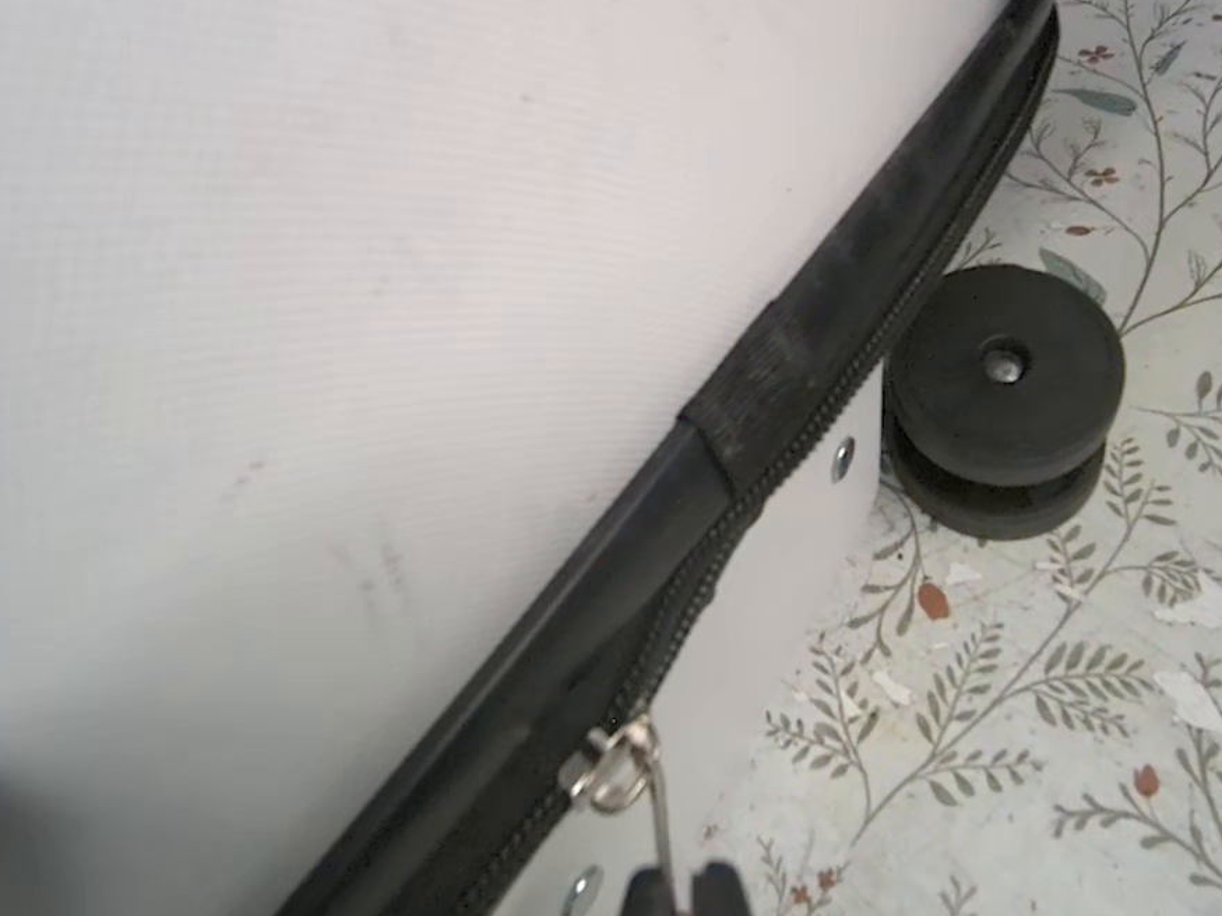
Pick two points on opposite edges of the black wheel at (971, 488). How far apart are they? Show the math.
Real size ≈ 5.0 cm
Endpoints: (897, 481), (1087, 501)
Size in the image = sqrt((1087 - 897)^2 + (501 - 481)^2) = 191 px
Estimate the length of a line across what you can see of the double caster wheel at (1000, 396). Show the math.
Real size ≈ 6.7 cm
Endpoints: (965, 532), (1033, 272)
Size in the image = sqrt((1033 - 965)^2 + (532 - 272)^2) = 269 px
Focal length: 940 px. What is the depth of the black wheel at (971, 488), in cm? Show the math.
Distance from the camera = focal length * real size / size in the image = 940 * 5.0 / 191 = 24.6 cm
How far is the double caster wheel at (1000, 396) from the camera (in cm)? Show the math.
Distance from the camera = focal length * real size / size in the image = 940 * 6.7 / 269 = 23.4 cm
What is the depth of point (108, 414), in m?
0.07
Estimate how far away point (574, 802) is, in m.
0.12
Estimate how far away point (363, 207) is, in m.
0.08
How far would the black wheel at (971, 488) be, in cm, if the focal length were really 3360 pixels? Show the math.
Distance from the camera = focal length * real size / size in the image = 3360 * 5.0 / 191 = 88.0 cm
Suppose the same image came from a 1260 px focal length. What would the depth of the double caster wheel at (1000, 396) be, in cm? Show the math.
Distance from the camera = focal length * real size / size in the image = 1260 * 6.7 / 269 = 31.4 cm
